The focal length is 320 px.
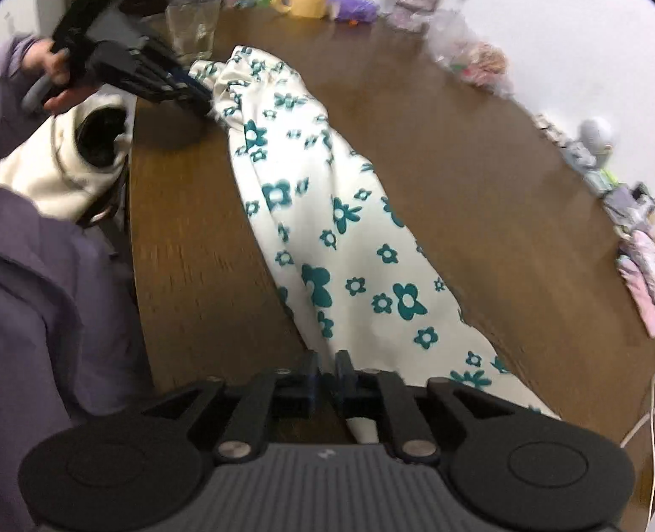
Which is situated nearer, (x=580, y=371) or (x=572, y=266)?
(x=580, y=371)

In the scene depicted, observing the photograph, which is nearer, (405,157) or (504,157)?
(405,157)

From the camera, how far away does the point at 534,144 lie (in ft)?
1.579

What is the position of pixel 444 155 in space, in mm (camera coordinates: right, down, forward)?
(147, -140, 364)

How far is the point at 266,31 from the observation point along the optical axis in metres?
0.554

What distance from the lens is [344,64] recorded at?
1.591 feet

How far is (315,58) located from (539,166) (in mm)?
433

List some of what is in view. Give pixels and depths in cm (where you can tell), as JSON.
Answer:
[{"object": "clear glass", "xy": [192, 28]}, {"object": "cream garment", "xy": [337, 232], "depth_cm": 22.9}, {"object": "brown wooden bench", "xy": [476, 172], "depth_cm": 36.0}]

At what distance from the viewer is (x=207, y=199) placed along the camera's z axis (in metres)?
0.256

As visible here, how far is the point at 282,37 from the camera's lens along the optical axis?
542 mm

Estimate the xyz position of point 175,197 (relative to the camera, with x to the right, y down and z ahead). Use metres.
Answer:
(-0.134, -0.061, 0.253)

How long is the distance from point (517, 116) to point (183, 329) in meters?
0.727

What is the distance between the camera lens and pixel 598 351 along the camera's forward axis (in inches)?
9.64

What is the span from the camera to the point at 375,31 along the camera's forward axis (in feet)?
2.255

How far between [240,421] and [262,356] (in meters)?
0.130

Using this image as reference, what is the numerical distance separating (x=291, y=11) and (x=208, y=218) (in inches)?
31.25

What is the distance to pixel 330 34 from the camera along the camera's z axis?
594mm

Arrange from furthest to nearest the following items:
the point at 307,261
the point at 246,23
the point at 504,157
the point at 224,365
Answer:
1. the point at 246,23
2. the point at 504,157
3. the point at 307,261
4. the point at 224,365
